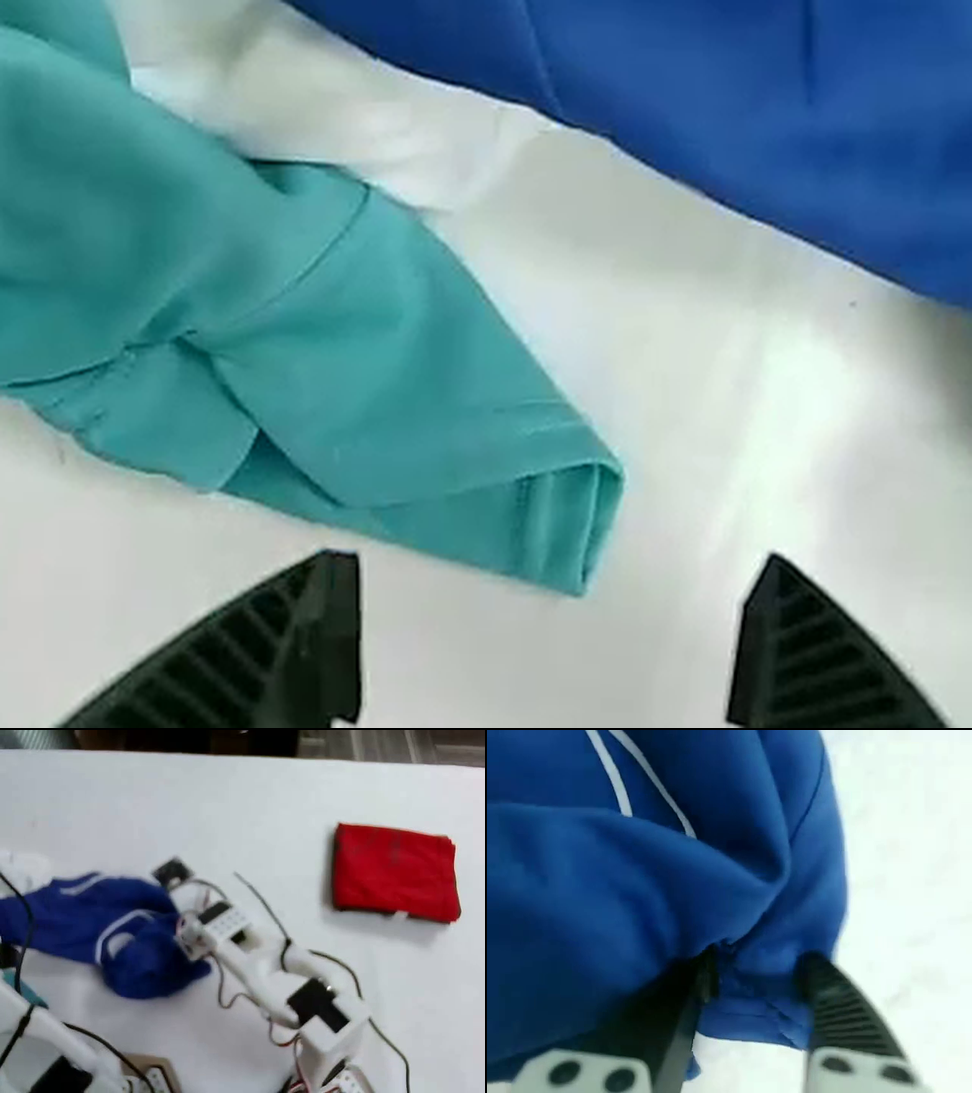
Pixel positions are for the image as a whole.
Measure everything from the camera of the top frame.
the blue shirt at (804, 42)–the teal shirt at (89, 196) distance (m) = 0.141
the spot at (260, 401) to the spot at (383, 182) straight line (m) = 0.055
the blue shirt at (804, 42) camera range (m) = 0.227
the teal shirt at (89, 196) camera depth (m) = 0.227
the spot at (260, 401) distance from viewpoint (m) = 0.254
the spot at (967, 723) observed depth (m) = 0.258
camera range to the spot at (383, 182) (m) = 0.254
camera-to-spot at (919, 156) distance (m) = 0.235
